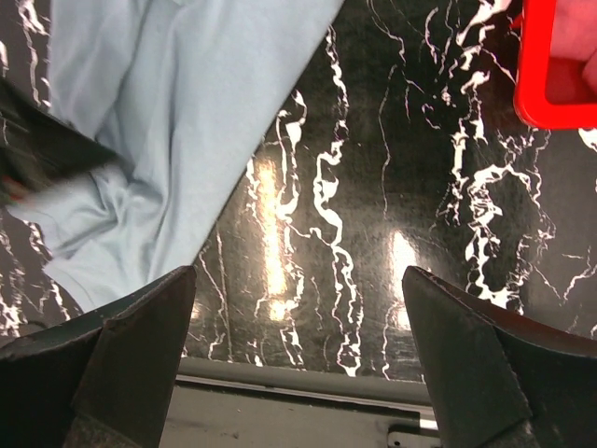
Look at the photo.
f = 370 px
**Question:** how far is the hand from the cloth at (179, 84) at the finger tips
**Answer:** Around 0.284 metres.

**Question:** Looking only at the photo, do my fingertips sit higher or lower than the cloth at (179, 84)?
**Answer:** Lower.

